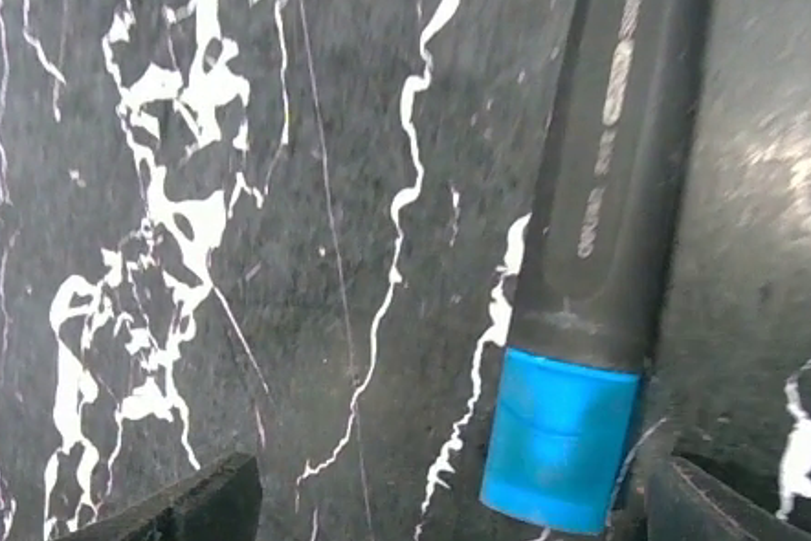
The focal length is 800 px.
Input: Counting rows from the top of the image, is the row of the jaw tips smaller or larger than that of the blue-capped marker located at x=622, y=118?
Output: Larger.
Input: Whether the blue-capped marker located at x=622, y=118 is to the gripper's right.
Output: Yep.
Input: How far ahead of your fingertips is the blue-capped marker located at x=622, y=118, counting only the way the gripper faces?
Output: ~45 millimetres.
